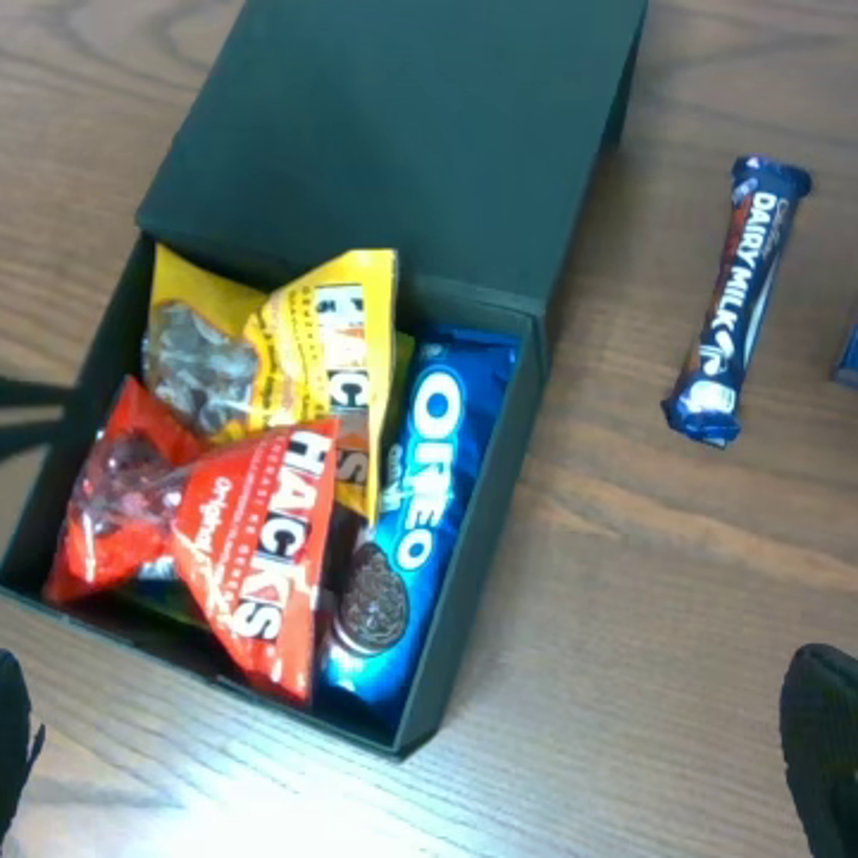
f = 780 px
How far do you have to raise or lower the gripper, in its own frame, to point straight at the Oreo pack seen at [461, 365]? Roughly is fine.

The TCP, moving up or down in the gripper's frame to center on the Oreo pack seen at [461, 365], needs to go 5 cm down.

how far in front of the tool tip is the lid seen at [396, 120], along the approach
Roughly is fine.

The remaining forward travel before the fingers are even with the lid seen at [396, 120] is 31 cm.

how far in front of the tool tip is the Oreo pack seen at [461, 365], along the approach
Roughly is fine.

The remaining forward travel before the fingers are even with the Oreo pack seen at [461, 365] is 25 cm.

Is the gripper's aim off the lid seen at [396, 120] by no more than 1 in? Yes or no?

No

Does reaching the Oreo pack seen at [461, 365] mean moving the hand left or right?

Relative to the end effector, the Oreo pack seen at [461, 365] falls on the right.

